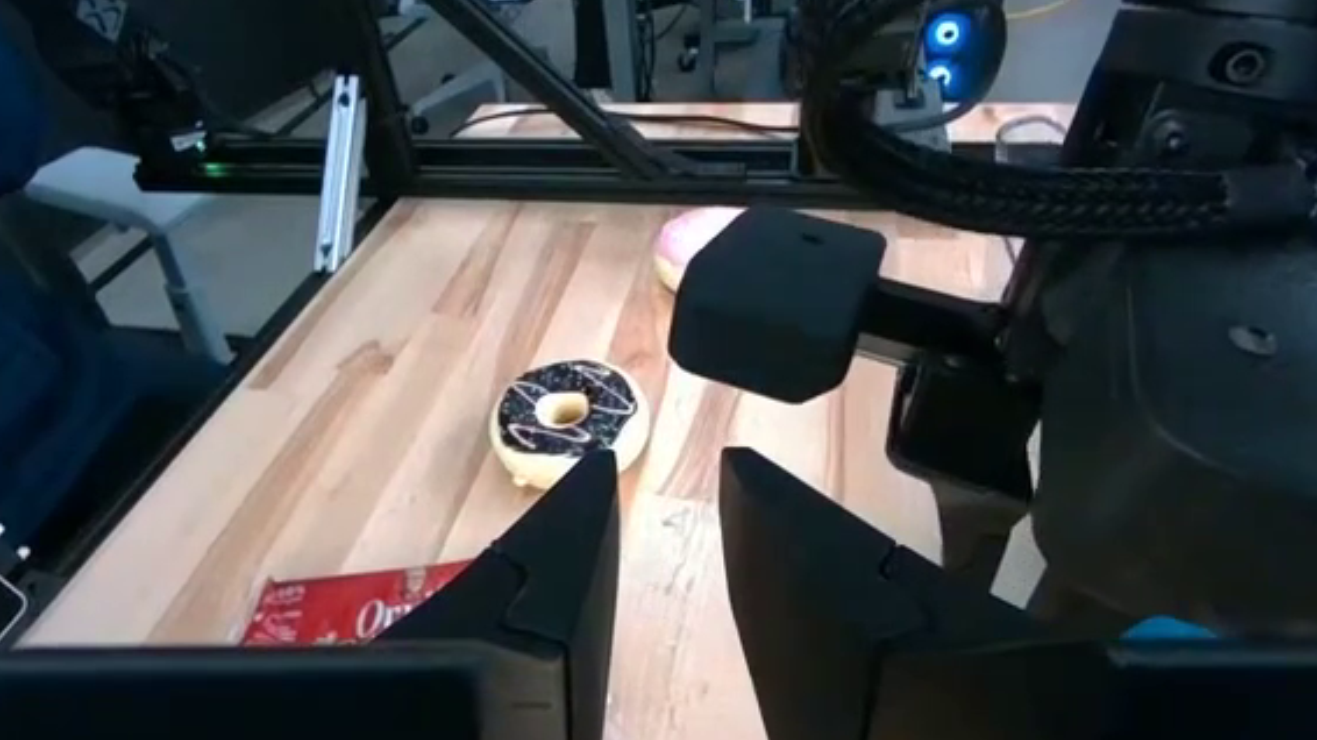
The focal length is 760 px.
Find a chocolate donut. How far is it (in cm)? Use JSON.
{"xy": [573, 406], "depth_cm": 39.9}
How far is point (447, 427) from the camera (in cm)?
43.5
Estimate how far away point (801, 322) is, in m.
0.150
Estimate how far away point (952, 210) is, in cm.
12.2
